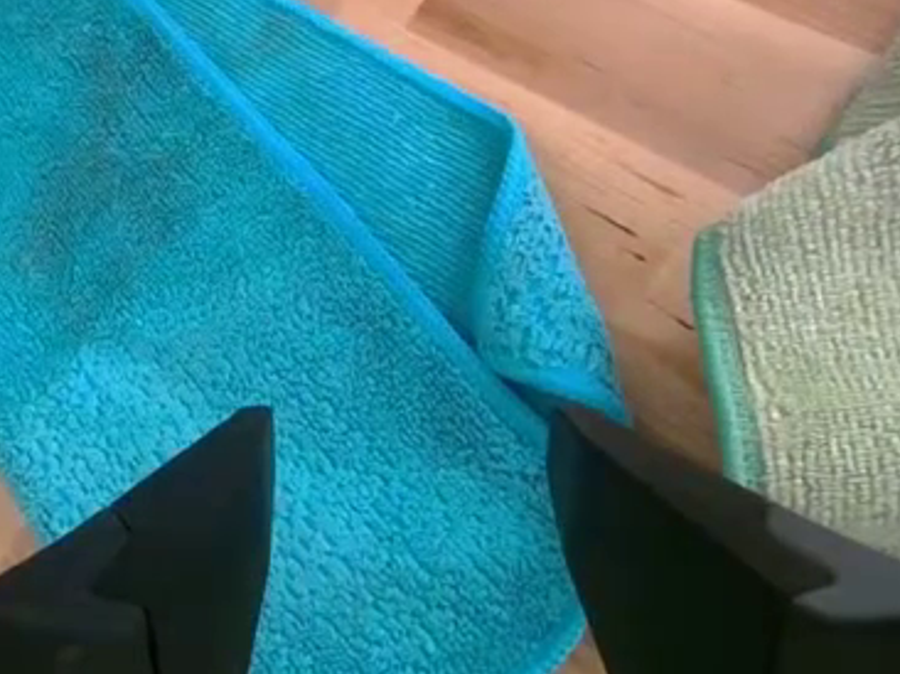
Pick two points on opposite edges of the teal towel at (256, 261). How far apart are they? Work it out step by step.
Real size ≈ 16.9 cm
Opposite edges: (20, 498), (436, 82)
Apparent size = √((436 − 20)² + (498 − 82)²) = 588 px
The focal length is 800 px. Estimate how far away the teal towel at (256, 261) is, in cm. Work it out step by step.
Depth = focal length × real size ÷ apparent size = 800 × 16.9 ÷ 588 = 23.0 cm
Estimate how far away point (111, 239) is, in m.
0.242
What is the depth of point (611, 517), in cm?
8.5
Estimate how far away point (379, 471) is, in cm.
20.4
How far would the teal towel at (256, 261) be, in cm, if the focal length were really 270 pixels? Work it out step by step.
Depth = focal length × real size ÷ apparent size = 270 × 16.9 ÷ 588 = 7.8 cm
